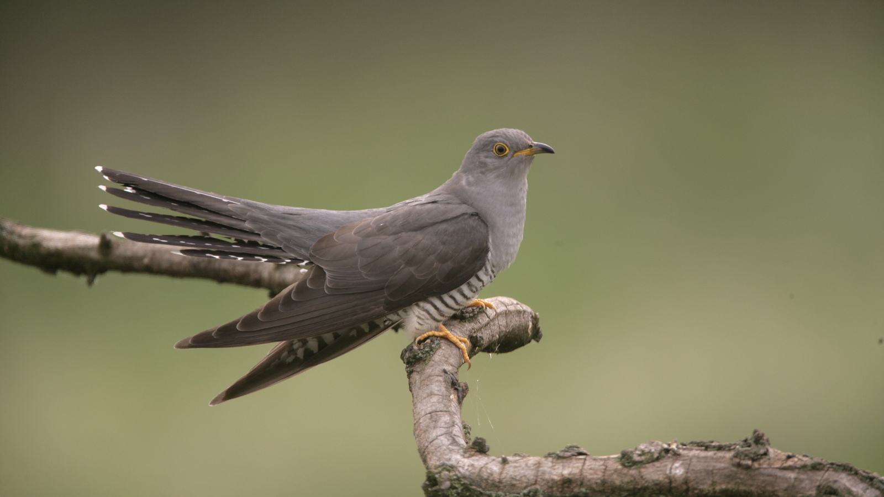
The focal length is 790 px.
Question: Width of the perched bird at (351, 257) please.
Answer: Close to 9.0 cm.

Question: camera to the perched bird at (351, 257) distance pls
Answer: 52.9 cm.

